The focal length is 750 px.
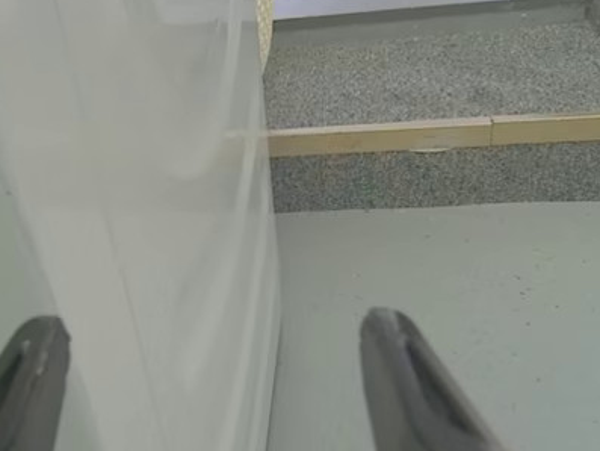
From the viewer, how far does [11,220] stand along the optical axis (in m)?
0.190

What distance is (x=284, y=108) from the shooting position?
38.20 inches

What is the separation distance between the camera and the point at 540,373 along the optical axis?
74.6 centimetres

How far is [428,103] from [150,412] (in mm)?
727

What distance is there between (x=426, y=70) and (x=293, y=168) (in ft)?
0.783

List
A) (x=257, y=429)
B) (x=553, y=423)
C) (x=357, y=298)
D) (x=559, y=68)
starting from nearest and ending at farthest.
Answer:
(x=257, y=429) → (x=553, y=423) → (x=357, y=298) → (x=559, y=68)

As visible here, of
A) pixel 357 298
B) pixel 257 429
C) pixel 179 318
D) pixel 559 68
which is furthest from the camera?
pixel 559 68

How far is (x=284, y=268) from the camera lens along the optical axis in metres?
0.892

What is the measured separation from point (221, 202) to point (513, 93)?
0.614 metres

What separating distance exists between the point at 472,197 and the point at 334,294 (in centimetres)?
24.4

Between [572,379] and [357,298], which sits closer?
[572,379]

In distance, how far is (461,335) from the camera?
79.2cm

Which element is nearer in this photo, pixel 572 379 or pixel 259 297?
pixel 259 297

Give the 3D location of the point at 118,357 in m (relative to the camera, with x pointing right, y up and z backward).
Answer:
(-0.066, -0.048, -0.264)

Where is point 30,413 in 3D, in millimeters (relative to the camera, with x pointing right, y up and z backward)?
(-32, -22, -85)

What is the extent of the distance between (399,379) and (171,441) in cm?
26.2

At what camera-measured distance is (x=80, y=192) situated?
229 mm

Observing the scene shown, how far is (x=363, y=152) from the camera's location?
0.942 meters

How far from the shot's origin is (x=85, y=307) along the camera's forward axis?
9.07 inches

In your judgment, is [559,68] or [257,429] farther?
[559,68]

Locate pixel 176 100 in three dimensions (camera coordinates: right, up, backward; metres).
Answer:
(-0.060, 0.059, -0.350)

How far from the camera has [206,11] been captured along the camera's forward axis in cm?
41.6

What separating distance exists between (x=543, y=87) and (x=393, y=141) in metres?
0.206
